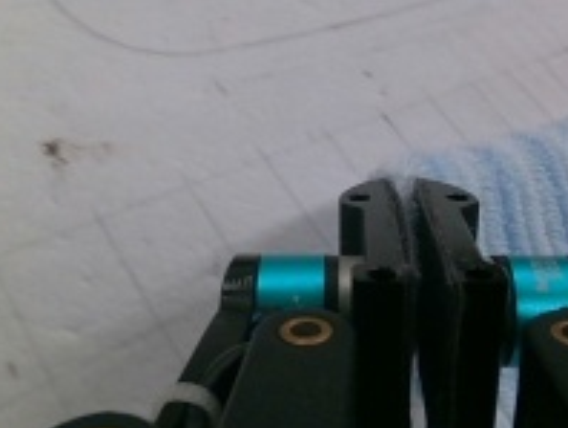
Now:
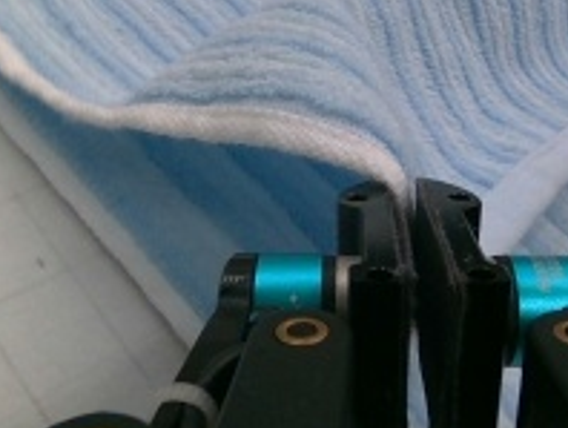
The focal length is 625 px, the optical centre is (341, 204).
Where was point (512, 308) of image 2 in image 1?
on the gripper
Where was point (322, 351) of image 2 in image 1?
on the gripper
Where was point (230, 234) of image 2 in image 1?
hidden
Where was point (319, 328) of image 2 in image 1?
on the gripper
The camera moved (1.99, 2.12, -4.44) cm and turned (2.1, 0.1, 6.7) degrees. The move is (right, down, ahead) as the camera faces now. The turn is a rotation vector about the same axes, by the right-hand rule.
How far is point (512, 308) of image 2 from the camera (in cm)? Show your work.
Match in image 1: it moves with the camera, so can't triangulate
Depth ≈ 8.1 cm
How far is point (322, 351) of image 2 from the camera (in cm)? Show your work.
Match in image 1: it moves with the camera, so can't triangulate
Depth ≈ 6.7 cm
